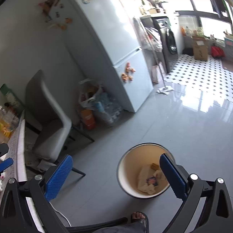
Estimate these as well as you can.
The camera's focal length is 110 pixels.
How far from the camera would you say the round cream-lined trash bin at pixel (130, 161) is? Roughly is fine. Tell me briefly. Approximately 19 inches.
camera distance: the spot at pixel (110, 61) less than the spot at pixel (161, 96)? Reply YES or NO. YES
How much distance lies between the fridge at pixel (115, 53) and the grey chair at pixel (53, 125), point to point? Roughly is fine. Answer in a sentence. That's roughly 32 inches.
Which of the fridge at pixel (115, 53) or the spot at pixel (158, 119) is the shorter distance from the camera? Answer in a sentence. The fridge at pixel (115, 53) is nearer.
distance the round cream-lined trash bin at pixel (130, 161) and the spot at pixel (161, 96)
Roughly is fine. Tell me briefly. Roughly 37 inches in a straight line.
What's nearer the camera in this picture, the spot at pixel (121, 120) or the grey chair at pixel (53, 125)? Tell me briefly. The grey chair at pixel (53, 125), I think.
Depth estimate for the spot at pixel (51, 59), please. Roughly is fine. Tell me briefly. 35 inches from the camera.
